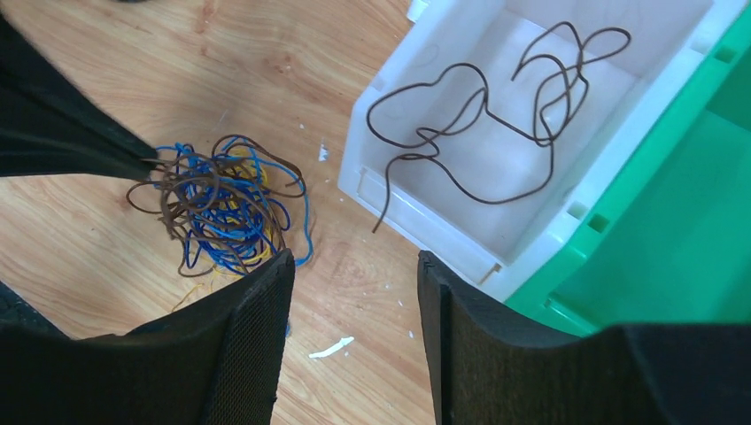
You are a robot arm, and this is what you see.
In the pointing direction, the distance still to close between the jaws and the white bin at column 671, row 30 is 11.4 cm.
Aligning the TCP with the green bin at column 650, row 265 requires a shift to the right.
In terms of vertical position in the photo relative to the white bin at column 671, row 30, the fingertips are further down.
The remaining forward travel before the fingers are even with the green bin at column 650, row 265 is 3.8 cm.
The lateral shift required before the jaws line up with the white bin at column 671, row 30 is 15.9 cm right.
